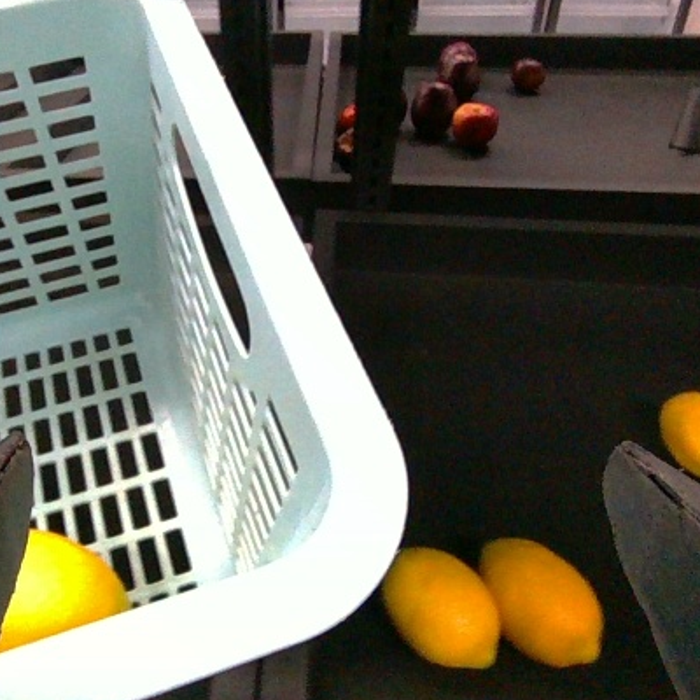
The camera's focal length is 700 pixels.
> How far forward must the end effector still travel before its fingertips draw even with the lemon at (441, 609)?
20.2cm
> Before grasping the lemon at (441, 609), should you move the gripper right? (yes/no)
Yes
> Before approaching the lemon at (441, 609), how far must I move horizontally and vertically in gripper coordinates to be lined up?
Right 10.3cm, down 30.7cm
